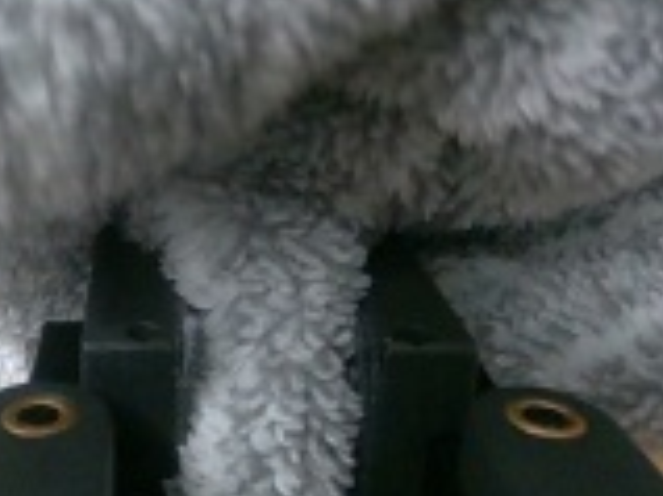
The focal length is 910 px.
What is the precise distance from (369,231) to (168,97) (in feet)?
0.097

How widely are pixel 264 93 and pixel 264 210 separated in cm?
1.5

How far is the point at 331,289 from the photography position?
85 mm

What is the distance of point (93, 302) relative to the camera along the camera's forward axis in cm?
7.9

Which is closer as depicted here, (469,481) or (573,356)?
(469,481)

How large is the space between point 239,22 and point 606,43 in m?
0.036

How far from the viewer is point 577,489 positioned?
7.1 cm

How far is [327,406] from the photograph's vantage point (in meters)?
0.082

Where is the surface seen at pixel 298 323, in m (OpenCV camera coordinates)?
(-0.003, 0.007, 0.083)

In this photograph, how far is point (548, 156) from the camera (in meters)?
0.097

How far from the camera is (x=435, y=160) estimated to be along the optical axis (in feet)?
0.294

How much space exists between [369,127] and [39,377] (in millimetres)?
39

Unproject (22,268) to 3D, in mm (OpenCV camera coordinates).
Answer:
(-30, 2, 85)

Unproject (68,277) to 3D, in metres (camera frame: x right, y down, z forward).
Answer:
(-0.027, 0.003, 0.089)

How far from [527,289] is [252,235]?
33 millimetres

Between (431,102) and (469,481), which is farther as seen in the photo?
(431,102)

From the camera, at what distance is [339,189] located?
0.090 metres

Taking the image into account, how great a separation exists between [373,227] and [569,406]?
0.025 metres

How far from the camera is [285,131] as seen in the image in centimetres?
8.6

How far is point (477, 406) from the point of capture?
0.264 feet

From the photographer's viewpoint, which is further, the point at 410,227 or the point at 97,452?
the point at 410,227
